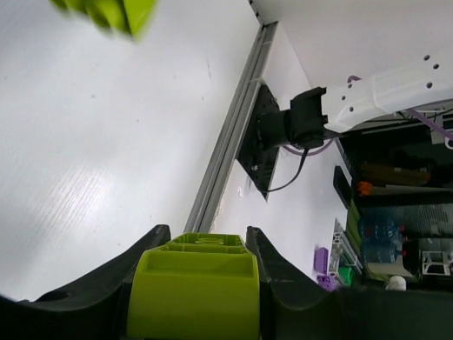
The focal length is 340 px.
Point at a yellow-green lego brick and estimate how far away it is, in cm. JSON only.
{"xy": [194, 294], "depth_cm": 8.3}
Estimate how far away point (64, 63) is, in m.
0.338
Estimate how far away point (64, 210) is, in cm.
32.7
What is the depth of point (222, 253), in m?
0.098
